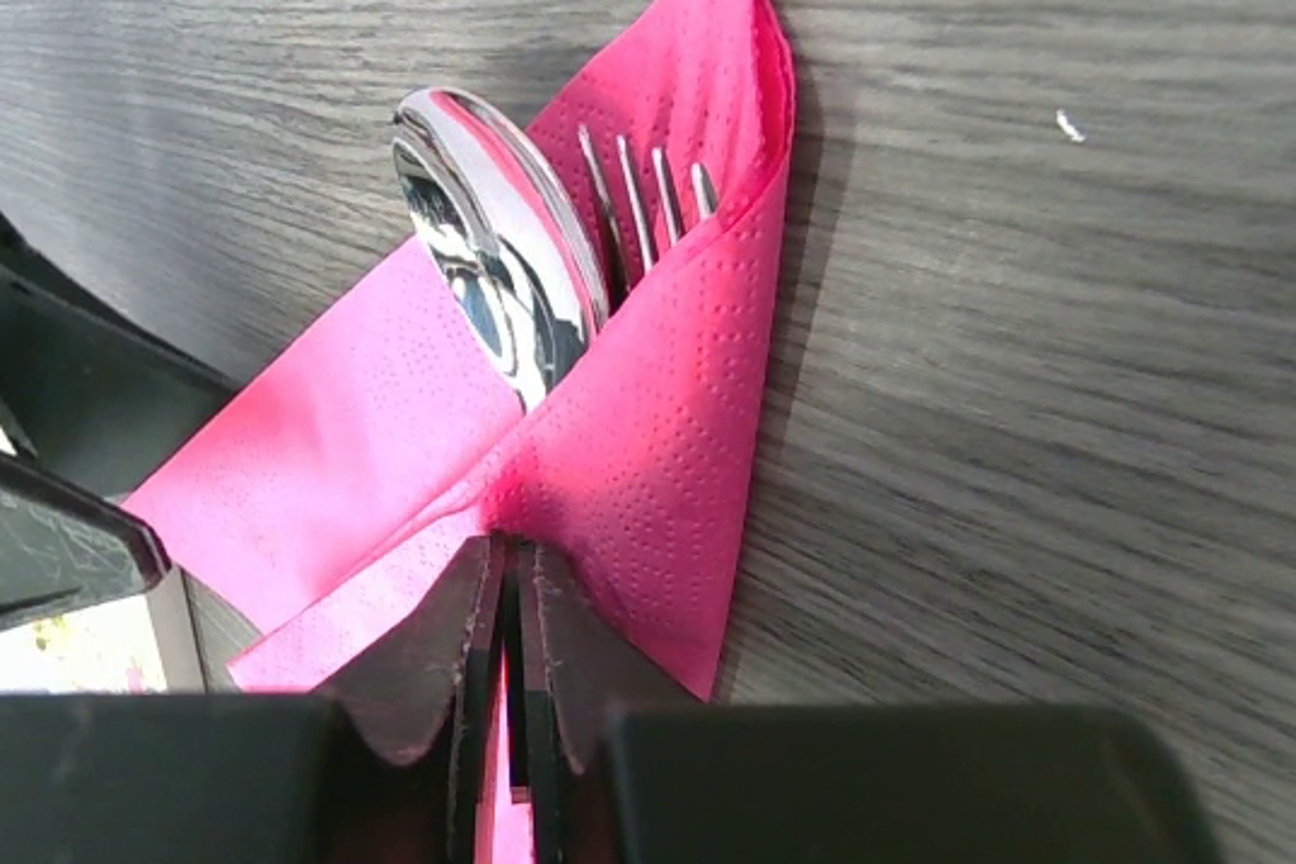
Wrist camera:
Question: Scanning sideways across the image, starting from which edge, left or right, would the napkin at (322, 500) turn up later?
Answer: Right

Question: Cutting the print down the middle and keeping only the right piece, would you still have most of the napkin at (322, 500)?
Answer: No

